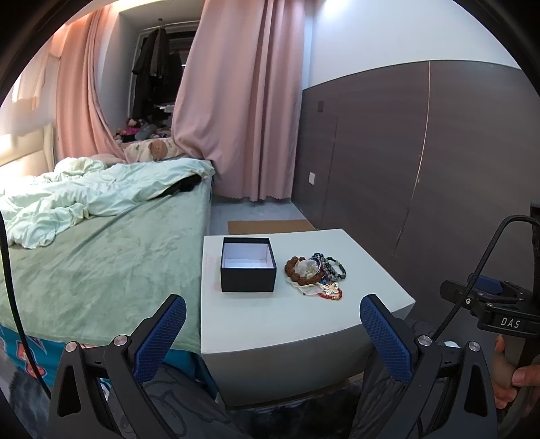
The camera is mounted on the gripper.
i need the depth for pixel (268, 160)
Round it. The camera sees pixel (268, 160) at a depth of 188 centimeters.
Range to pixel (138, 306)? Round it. In this image, the depth of pixel (138, 306) is roughly 33 centimeters.
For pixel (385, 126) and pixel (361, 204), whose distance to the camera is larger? Of pixel (385, 126) and pixel (361, 204), the one sitting further away is pixel (361, 204).
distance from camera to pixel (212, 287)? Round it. Looking through the camera, pixel (212, 287) is about 40 centimeters away.
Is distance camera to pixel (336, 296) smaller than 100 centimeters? yep
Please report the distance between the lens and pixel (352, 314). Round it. The distance between the lens and pixel (352, 314) is 36 centimeters.
